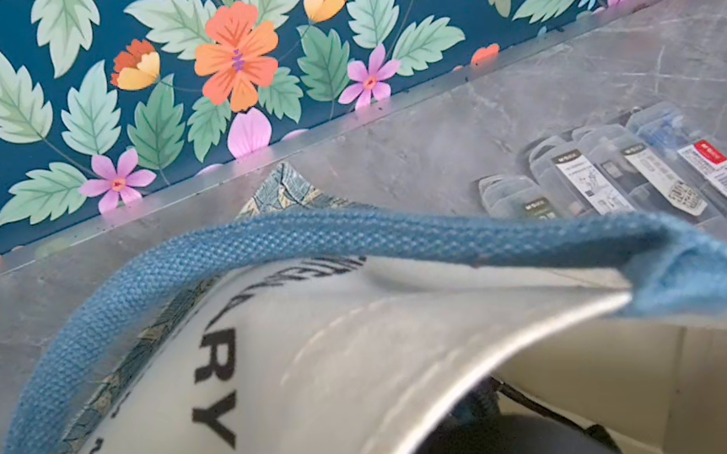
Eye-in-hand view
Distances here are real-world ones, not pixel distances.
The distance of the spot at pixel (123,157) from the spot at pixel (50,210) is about 0.07 m.
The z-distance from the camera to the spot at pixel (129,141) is 0.45 m.
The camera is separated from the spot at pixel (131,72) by 0.42 m.
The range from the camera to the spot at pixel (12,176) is 0.41 m.
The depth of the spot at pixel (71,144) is 0.43 m.
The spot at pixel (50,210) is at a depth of 0.45 m.
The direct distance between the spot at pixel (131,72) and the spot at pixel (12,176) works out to 0.12 m.
